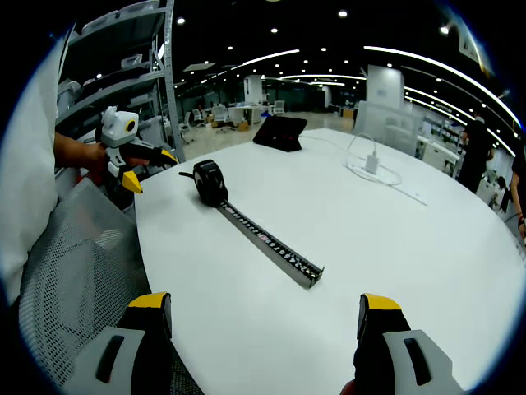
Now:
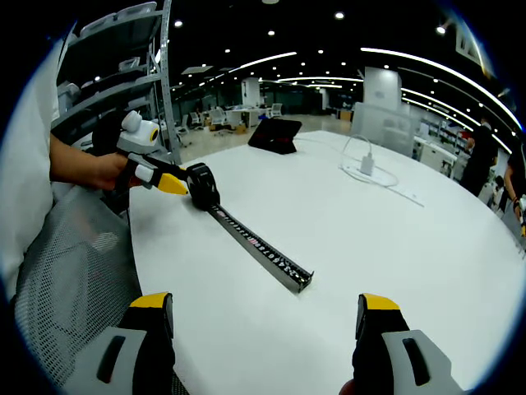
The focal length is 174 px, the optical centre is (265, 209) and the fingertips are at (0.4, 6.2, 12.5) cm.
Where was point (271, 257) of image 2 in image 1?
[282, 254]
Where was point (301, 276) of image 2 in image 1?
[312, 271]
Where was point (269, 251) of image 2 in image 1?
[280, 247]
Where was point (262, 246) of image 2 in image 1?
[273, 242]
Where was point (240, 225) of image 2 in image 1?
[249, 222]
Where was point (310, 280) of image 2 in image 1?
[320, 275]
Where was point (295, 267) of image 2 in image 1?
[306, 262]
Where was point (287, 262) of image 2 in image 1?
[297, 258]
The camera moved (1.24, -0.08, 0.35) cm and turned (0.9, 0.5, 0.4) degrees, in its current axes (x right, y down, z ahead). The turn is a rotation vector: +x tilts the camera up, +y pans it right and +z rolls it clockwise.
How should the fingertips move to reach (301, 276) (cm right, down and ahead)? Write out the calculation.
Match in image 1: (312, 271)
Lens distortion: small
With the camera's turn undone = (312, 271) rotated by (-0.9, -0.5, -0.4) degrees = (311, 274)
Parallax in x = 311 − 301 = 10 px
Pixels from centre = 311 − 265 = 46 px
Depth = (focal length × move right − pixels from centre × move ahead) ÷ parallax = (174 × 1.24 − 46 × 0.35) ÷ 10 = (215.76 − 16.1) ÷ 10 = 199.66 ÷ 10 = 20.0 cm
Right of the camera ≈ 4.4 cm
Down from the camera ≈ 8.2 cm
From the fingertips = (right, down, depth) − fingertips = (4.4, 8.2, 20.0) − (0.4, 6.2, 12.5) = (4.0, 2.0, 7.5) cm
Is that point where the fingertips would close? no
